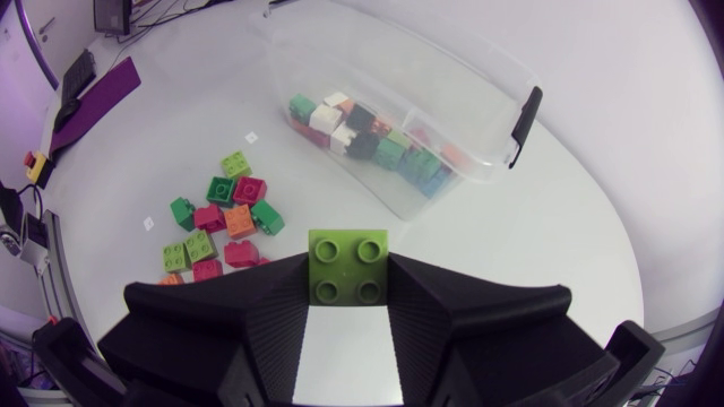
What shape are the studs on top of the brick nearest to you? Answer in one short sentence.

The studs are round.

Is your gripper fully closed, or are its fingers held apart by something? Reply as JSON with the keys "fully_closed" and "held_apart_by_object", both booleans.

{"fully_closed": false, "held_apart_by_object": true}

distance from camera to the surface at 524,224 (inches)? Leave out the unit.

12.7

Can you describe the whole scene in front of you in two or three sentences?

I'm looking down at a pale, curved-edged table with a group of loose toy bricks in red, green, lime and orange on the left. Towards the back is a clear plastic box with more bricks in it, including white and black ones. My dark gripper is in the foreground with a lime-green brick between its fingers.

Taking the lime-green brick near 347,262 as the reference, how far behind it is the surface at 541,25 in depth (inches)? Leave out the unit.

8.5

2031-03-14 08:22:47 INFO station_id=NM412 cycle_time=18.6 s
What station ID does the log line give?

NM412

